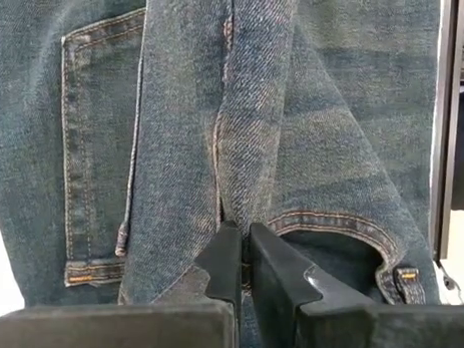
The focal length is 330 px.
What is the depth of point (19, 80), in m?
0.159
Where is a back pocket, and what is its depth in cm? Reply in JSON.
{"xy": [101, 46], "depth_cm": 15.9}
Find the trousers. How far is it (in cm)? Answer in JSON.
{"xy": [229, 149], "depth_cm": 11.1}
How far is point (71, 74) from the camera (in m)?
0.157
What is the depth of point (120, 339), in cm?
3.6
